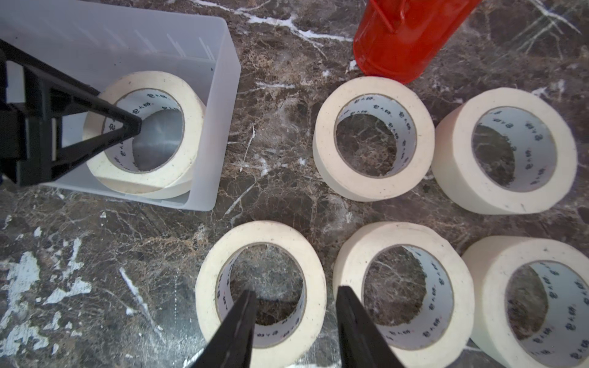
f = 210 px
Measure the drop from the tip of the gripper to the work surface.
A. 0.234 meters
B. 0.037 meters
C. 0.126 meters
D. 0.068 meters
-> C
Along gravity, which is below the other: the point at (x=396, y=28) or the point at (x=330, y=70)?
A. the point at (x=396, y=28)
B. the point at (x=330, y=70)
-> B
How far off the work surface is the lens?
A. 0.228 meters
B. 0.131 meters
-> A
